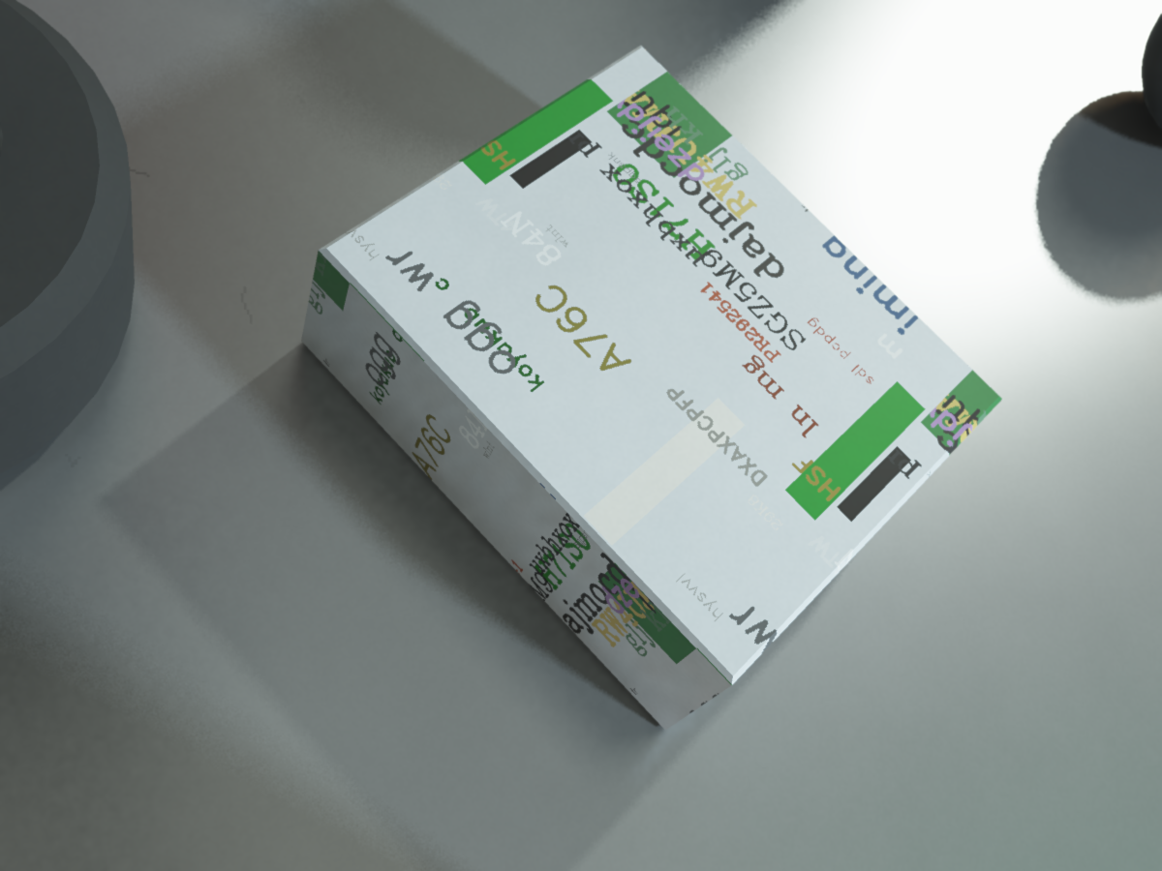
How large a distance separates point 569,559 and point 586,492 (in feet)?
0.042

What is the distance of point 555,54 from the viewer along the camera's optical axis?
10.26 inches

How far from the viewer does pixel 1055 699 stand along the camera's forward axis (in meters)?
0.229

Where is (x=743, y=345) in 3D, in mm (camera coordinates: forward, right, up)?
(206, 26, 14)

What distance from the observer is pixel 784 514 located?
0.195 metres

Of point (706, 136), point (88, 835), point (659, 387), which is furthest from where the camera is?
point (706, 136)

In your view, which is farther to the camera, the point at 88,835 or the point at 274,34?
the point at 274,34

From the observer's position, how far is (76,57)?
0.191 metres

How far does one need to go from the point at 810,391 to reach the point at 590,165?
5.1 centimetres

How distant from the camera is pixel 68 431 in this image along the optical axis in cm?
20.0

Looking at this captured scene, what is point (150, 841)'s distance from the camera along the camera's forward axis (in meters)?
0.179

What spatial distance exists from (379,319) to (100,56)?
0.274ft

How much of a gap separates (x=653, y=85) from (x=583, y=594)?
8.9cm

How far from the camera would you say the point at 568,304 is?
0.200m

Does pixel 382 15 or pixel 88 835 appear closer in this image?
pixel 88 835

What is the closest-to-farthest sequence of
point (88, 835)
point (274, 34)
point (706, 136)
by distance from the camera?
point (88, 835) < point (706, 136) < point (274, 34)

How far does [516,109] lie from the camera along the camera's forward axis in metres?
0.252

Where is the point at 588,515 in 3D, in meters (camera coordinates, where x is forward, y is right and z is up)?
(0.186, 0.001, -0.011)

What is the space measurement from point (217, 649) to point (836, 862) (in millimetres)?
101

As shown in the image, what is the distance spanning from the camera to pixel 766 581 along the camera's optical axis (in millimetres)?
190

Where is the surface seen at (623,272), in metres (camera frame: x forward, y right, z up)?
(0.206, 0.007, 0.026)

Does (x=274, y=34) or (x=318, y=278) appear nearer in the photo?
(x=318, y=278)

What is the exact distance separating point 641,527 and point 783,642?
0.150 feet
